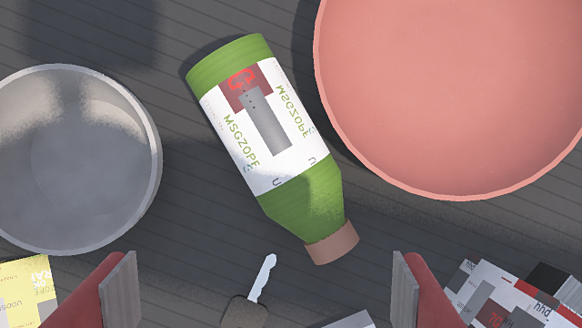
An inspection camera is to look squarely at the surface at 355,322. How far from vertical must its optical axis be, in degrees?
90°
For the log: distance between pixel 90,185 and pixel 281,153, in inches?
5.0 inches
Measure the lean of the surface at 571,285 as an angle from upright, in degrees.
89°
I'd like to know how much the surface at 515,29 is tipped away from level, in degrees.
27°
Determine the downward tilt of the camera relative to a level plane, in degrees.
87°
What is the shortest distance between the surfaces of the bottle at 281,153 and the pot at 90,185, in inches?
1.1 inches
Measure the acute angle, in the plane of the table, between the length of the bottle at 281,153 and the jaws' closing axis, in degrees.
60°
